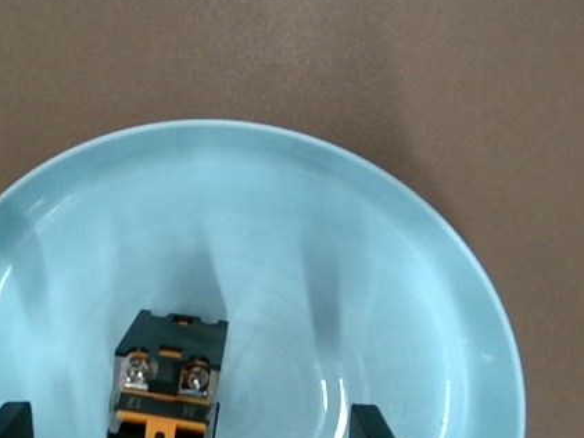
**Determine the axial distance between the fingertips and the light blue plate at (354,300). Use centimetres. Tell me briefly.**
The approach-axis offset between the TCP and the light blue plate at (354,300) is 0.9cm.

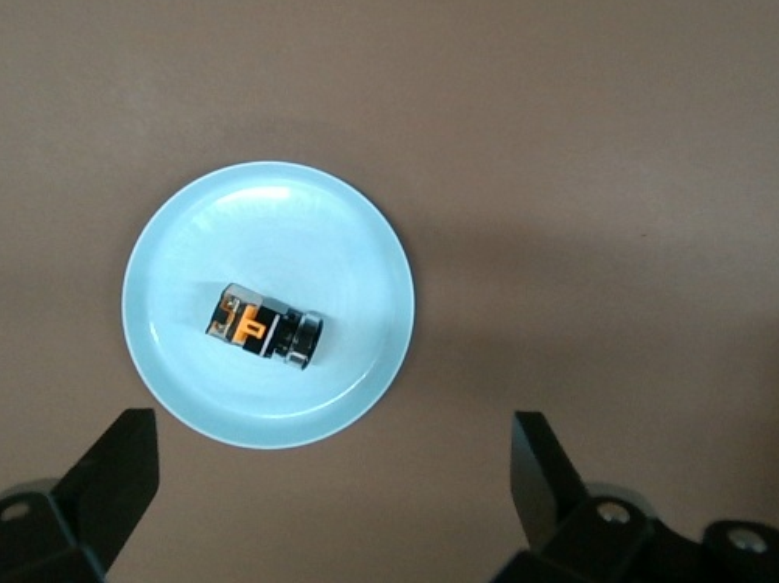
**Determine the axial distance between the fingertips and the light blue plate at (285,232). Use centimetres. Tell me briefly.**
The approach-axis offset between the TCP and the light blue plate at (285,232) is 23.6cm.

